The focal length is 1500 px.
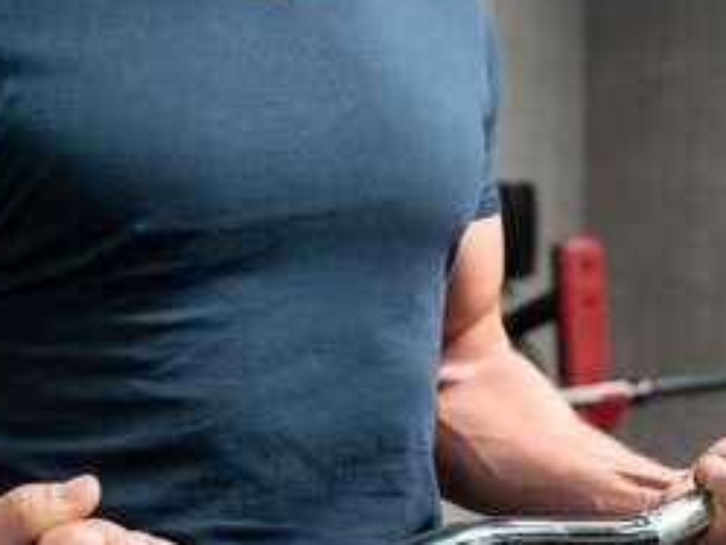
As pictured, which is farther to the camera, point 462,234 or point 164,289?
point 462,234

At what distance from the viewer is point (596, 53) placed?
19.2 feet

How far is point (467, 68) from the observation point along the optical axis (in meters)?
1.06

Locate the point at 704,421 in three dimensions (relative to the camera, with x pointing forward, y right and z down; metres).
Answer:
(5.45, 1.22, 0.53)

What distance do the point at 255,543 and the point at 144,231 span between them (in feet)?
0.65

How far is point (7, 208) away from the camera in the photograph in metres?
0.84

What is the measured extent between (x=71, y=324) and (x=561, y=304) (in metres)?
2.10

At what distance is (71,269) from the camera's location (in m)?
0.85

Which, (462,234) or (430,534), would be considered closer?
(430,534)

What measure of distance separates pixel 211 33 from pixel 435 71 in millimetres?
182

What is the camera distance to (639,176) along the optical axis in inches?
223

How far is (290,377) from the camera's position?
90cm

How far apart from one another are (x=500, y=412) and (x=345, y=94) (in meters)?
0.31

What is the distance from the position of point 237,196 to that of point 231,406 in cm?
12

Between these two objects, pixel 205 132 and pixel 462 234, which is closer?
pixel 205 132

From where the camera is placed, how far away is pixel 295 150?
0.90 metres

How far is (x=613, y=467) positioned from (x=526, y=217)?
2570 mm

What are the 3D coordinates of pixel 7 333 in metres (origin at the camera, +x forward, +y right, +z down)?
(0.87, -0.21, 0.04)

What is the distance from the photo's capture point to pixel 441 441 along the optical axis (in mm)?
1138

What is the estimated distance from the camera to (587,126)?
590cm

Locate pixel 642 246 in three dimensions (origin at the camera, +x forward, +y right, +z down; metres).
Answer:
(5.66, 1.03, -0.09)
